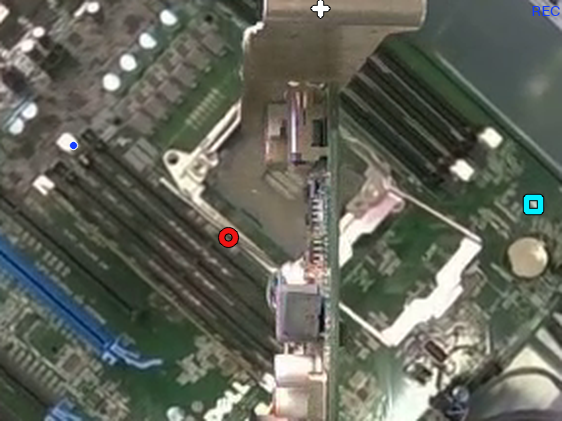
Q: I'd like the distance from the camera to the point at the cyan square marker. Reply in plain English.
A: About 38.5 cm from the camera.
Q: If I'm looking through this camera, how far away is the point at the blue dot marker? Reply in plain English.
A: 35.4 cm from the camera.
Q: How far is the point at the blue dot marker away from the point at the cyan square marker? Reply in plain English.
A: About 22.2 cm.
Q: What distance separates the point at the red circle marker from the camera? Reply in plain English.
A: Estimated at 37.3 cm.
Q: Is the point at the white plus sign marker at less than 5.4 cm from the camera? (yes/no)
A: No
